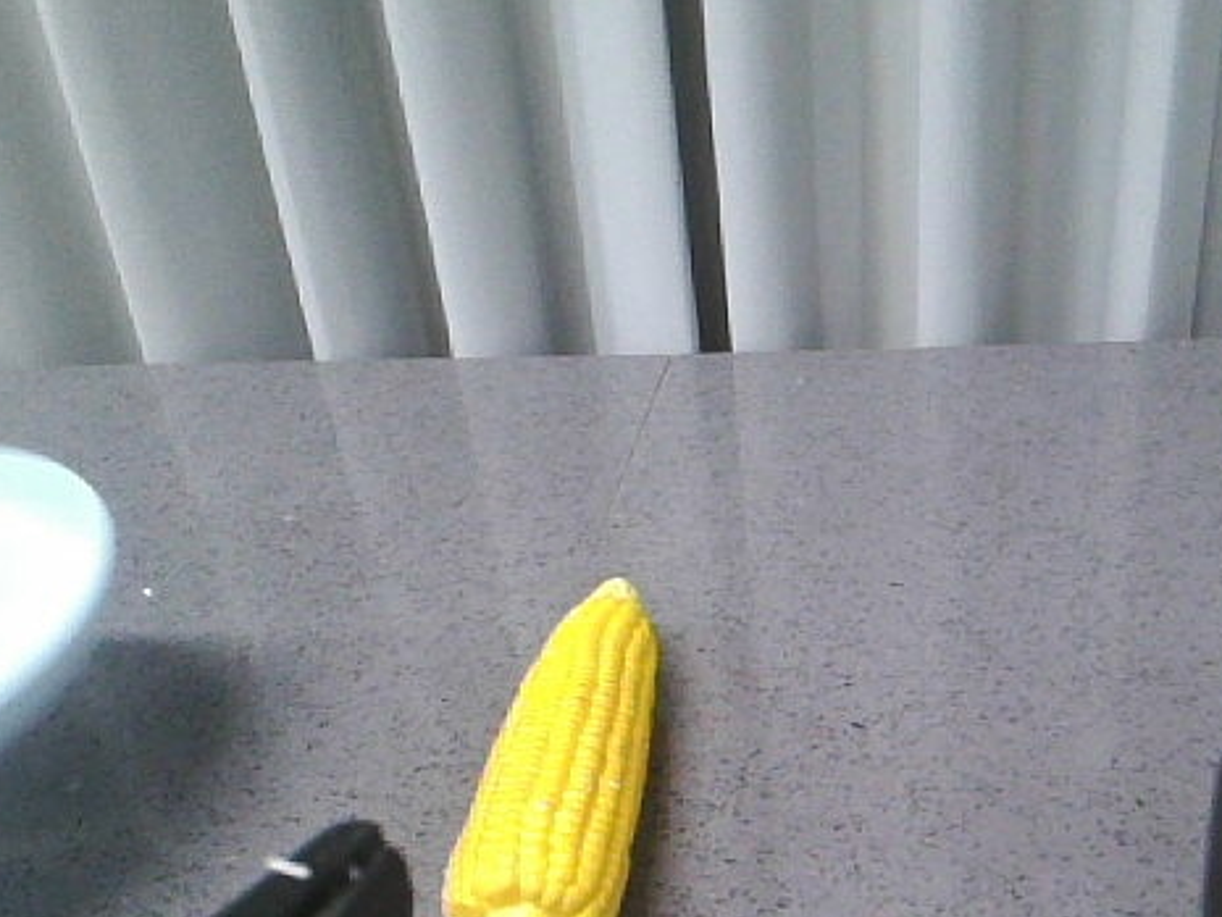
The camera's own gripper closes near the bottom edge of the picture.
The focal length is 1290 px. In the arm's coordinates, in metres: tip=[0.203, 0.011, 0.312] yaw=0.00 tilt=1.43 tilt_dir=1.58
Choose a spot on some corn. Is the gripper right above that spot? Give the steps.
Corn: at (558, 779)
Spot straight below the gripper: below the image
Error right in the image ≈ -0.084 m
Error up in the image ≈ 0.209 m
Image right, in the arm's axes = (cos(yaw), sin(yaw)) = (cos(0.00), sin(0.00)) = (1.000, 0.000)
Image up, in the arm's axes = (-sin(yaw), cos(yaw)) = (0.000, 1.000)
Move = error right * image right + error up * image up = -0.084 * (1.000, 0.000) + 0.209 * (0.000, 1.000) = (-0.084, 0.209) m
New position = tip + move = (0.203, 0.011) + (-0.084, 0.209) = (0.119, 0.220) m
Length of the move = sqrt((-0.084)^2 + 0.209^2) = 0.225 m
Lined up (within 0.02 m)? 0.225 >= 0.02, so no
